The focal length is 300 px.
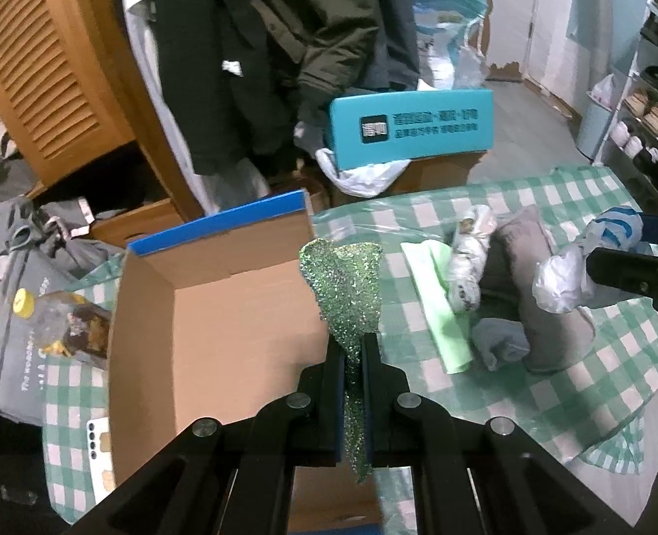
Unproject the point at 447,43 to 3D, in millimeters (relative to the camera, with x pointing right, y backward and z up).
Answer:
(219, -430, 429)

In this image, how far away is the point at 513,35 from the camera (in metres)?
1.093

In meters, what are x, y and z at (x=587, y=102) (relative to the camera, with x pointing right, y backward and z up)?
(1.372, -0.992, 0.890)

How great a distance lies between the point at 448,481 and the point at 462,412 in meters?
0.262

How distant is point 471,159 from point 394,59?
28.5 cm

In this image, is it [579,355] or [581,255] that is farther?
[579,355]

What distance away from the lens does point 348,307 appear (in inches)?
4.83

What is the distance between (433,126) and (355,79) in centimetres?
17.2

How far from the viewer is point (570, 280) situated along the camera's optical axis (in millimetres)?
114

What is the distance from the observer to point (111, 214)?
0.784 m

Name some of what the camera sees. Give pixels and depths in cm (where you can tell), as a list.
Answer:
- grey cushion (555, 342): 25.9 cm
- sparkly green cloth (346, 290): 12.6 cm
- wooden louvred cupboard (50, 63)
- teal printed box (410, 132): 50.5 cm
- pale green cloth (437, 295): 32.4 cm
- bottle (73, 328)

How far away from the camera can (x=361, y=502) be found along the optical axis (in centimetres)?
22.6

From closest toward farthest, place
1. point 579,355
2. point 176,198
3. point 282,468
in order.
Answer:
point 282,468 < point 579,355 < point 176,198

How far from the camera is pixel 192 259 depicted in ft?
1.124

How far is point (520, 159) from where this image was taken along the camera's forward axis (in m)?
0.974

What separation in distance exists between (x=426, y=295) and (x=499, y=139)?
1.098 metres

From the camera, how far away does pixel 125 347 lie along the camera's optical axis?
10.00 inches

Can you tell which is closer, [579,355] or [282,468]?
[282,468]
